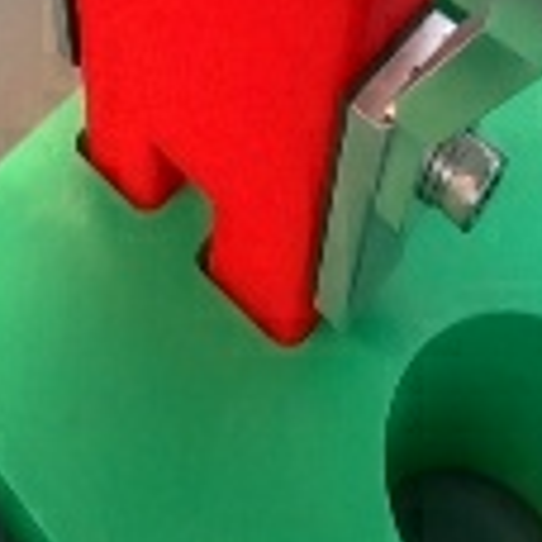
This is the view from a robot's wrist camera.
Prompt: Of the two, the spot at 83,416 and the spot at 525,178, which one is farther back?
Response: The spot at 525,178

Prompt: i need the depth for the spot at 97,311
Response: 0.148 meters

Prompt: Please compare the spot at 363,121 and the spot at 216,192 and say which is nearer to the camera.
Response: The spot at 363,121

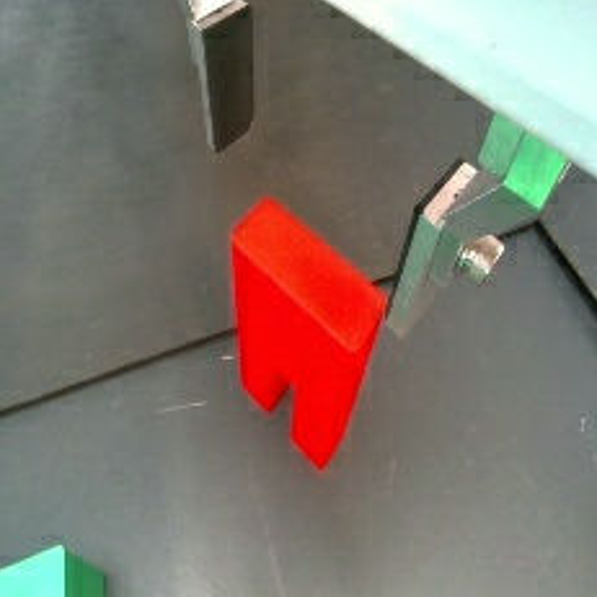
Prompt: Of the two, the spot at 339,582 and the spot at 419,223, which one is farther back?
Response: The spot at 339,582

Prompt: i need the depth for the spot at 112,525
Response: 0.207 meters

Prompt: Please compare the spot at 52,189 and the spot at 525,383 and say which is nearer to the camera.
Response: The spot at 52,189

